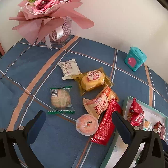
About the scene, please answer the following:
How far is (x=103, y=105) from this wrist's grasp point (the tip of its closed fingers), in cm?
7.2

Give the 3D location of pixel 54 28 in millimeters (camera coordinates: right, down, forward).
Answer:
(-80, -160, 172)

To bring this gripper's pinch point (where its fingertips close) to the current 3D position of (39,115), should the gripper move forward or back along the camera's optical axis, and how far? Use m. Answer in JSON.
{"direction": "back", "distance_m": 0.049}

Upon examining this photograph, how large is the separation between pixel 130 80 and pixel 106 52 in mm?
160

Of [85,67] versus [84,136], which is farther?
[85,67]

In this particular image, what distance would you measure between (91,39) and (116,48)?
5.48 inches

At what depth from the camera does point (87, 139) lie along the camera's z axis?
16.2 centimetres

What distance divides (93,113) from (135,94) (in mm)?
178

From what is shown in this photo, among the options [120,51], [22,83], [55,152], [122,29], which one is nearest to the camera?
[55,152]

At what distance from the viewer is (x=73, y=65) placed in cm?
25.1

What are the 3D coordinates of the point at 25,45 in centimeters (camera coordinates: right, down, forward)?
(-33.1, -23.4, 32.9)

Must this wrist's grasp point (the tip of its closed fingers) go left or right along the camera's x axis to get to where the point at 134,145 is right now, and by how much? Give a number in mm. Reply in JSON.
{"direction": "right", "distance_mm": 53}

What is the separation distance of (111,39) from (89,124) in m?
0.40

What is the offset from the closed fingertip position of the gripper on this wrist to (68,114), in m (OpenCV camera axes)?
(-0.030, 0.034, 0.061)

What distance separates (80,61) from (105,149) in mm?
293

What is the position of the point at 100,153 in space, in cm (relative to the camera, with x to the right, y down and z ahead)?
(4.6, 17.6, 14.3)

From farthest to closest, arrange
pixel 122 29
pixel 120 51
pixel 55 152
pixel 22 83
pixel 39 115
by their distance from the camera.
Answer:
1. pixel 120 51
2. pixel 122 29
3. pixel 22 83
4. pixel 55 152
5. pixel 39 115

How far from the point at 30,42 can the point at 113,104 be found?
13.41 inches

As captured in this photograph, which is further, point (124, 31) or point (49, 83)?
point (124, 31)

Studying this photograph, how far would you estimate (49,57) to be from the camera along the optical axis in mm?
283

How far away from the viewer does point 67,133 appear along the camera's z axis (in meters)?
0.16

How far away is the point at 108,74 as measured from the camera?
0.873 feet

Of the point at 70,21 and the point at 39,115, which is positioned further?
the point at 70,21

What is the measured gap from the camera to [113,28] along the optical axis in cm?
30.0

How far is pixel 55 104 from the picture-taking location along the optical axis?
177mm

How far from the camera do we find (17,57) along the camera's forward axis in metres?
0.27

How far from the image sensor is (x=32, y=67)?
0.25 meters
